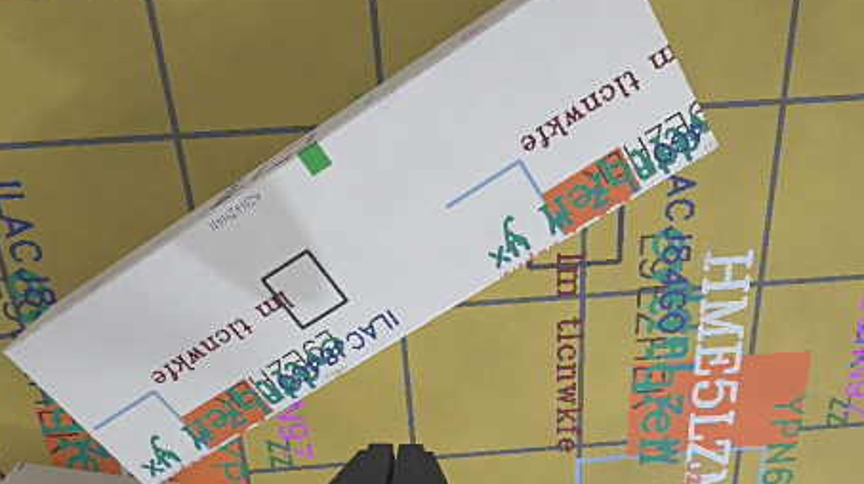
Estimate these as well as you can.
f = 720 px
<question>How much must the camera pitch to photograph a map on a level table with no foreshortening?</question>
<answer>20 degrees</answer>
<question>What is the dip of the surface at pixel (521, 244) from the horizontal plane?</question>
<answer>0 degrees</answer>
